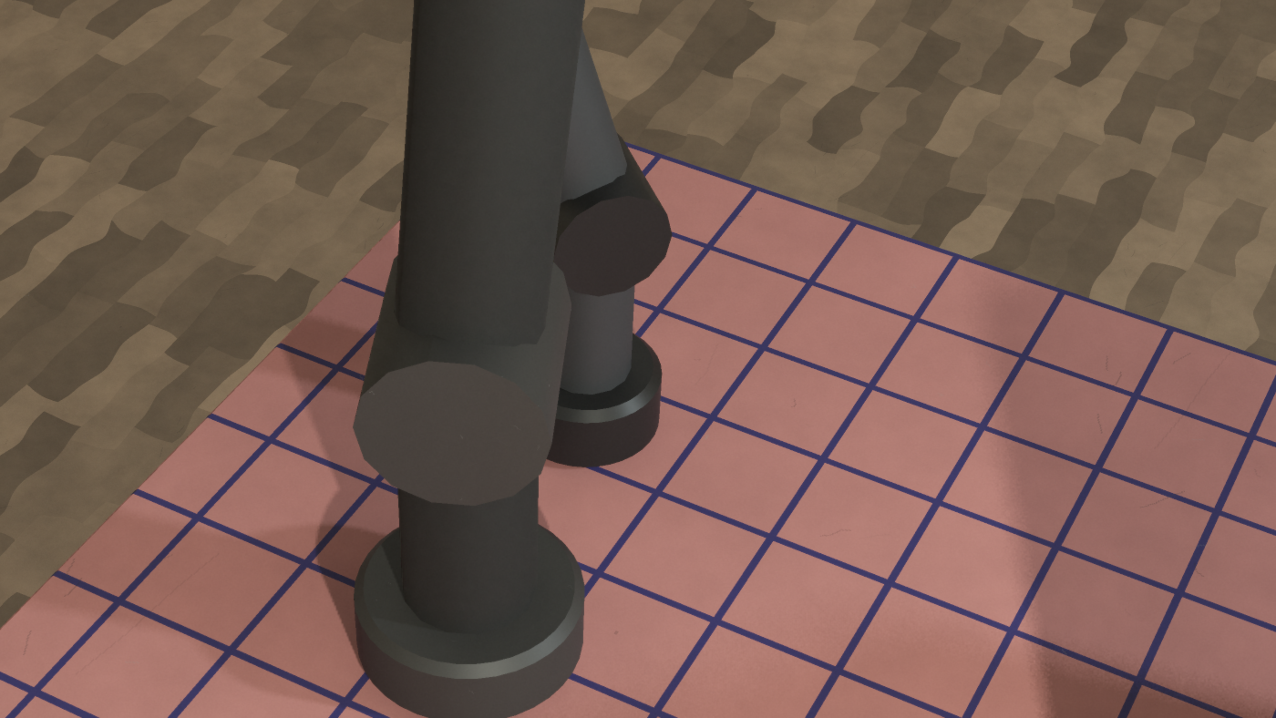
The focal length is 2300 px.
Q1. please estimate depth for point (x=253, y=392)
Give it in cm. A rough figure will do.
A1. Approximately 106 cm.

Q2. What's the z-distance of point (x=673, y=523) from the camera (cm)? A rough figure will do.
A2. Approximately 100 cm.

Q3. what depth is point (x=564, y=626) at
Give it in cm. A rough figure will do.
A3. Approximately 91 cm.

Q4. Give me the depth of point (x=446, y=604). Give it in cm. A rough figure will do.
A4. Approximately 90 cm.

